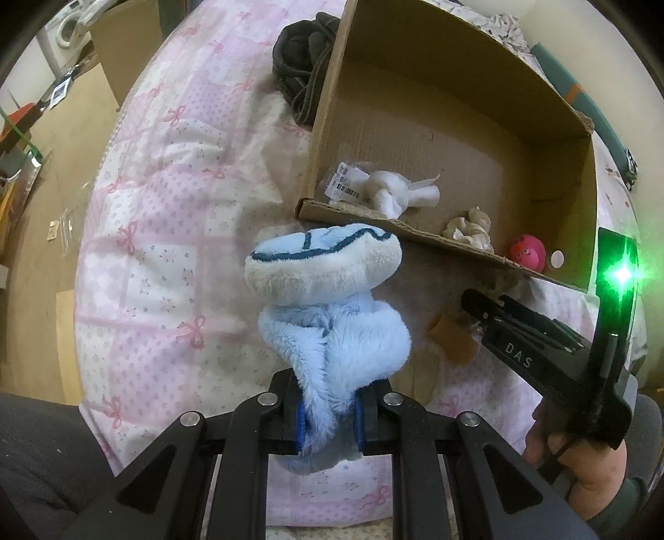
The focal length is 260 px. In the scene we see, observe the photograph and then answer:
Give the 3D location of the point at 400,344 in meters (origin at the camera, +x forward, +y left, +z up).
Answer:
(0.096, -0.028, -0.024)

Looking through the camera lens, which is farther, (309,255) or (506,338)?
(506,338)

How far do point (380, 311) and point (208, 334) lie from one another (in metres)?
0.114

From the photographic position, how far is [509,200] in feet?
0.747

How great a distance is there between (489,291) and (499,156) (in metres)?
0.159

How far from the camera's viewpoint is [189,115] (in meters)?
0.172

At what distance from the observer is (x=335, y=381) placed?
0.086m

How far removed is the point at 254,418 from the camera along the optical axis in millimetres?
68

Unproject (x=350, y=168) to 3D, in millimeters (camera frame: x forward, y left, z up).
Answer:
(184, -16, 88)

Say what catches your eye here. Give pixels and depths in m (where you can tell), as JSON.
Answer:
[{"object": "floor", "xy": [49, 167]}, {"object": "blue plush toy", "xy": [328, 307], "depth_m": 0.099}, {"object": "dark garment", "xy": [302, 79], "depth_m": 0.201}, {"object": "cardboard box", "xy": [415, 233], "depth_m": 0.116}]

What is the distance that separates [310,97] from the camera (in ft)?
0.642

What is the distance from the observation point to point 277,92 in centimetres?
21.2

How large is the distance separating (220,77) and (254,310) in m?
0.254

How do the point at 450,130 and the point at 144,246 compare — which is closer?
the point at 144,246

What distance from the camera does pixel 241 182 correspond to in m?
0.180

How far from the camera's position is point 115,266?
0.143m

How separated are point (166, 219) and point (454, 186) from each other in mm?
250

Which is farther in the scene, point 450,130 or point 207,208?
point 450,130
